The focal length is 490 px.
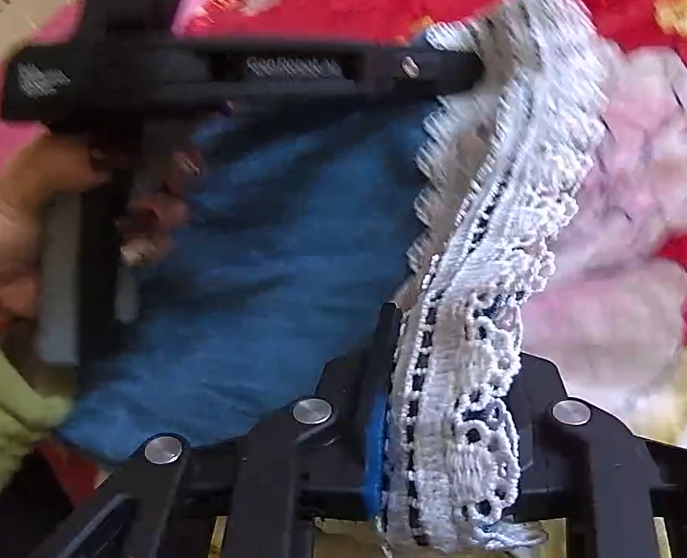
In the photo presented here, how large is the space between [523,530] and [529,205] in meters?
0.082

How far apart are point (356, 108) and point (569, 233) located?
120 mm

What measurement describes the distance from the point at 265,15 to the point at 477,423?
453 mm

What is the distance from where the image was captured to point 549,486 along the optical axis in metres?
0.070

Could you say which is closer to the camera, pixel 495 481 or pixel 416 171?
pixel 495 481

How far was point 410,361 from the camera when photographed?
3.80 inches

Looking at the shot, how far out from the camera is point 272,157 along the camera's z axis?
0.224 m

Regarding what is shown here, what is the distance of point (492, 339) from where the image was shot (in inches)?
3.70

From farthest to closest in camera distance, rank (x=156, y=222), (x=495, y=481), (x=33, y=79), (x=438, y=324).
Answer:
1. (x=156, y=222)
2. (x=33, y=79)
3. (x=438, y=324)
4. (x=495, y=481)

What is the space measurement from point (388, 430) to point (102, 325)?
0.481 ft

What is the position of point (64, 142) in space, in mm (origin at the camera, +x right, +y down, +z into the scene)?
(-98, -42, 143)

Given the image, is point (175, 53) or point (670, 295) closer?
point (670, 295)

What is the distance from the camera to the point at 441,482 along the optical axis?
0.265 feet

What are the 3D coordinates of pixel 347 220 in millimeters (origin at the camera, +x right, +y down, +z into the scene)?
(2, -22, 184)

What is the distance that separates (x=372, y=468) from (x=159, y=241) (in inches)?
5.87

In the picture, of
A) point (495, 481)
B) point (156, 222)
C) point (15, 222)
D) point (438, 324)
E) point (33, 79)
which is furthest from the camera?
point (156, 222)

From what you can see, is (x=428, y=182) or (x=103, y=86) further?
(x=428, y=182)

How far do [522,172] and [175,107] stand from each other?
4.24 inches

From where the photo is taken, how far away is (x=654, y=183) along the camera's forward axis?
119mm

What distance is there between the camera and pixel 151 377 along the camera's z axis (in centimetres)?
19.9

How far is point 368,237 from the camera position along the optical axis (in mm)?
174

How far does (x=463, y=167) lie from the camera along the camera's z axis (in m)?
0.155

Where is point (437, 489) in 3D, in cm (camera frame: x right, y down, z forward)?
(1.5, 3.8, 8.1)
